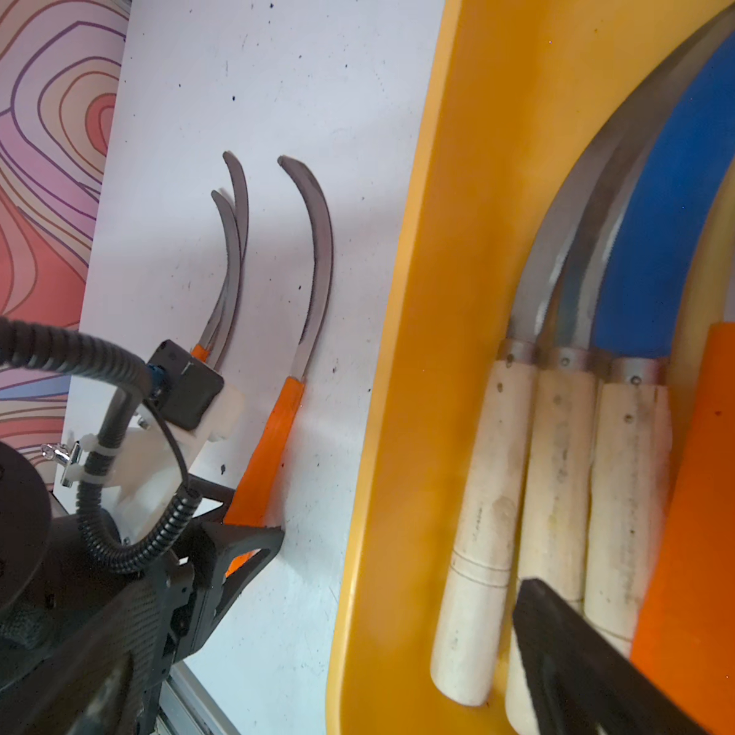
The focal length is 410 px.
the blue blade offset left or right of the jaws - 13.5 centimeters right.
camera-to-blue blade distance - 14.6 centimeters.
the metal ferrule at (631, 370) distance (gripper tips) - 12.6 centimeters.
side offset from the jaws to the yellow tray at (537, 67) - 8.7 centimeters right.
